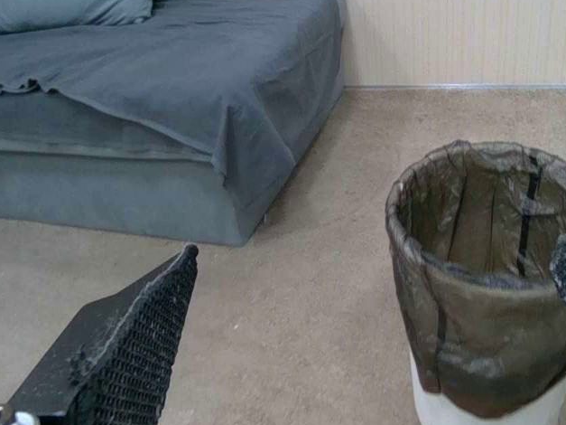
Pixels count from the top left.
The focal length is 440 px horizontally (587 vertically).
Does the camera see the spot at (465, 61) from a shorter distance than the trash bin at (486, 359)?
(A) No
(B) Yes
(A)
